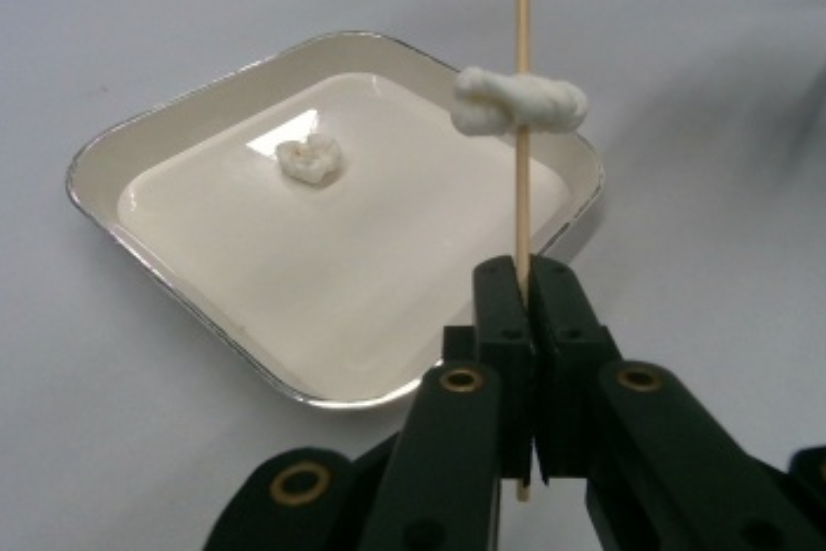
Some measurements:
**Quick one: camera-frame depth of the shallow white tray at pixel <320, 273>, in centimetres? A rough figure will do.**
About 17 cm.

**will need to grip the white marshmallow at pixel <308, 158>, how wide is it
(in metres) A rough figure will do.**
0.02 m wide.

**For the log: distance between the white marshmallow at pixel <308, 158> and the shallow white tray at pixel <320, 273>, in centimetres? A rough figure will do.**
It comes to 5 cm.

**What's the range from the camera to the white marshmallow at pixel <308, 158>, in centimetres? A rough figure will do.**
Its depth is about 19 cm.

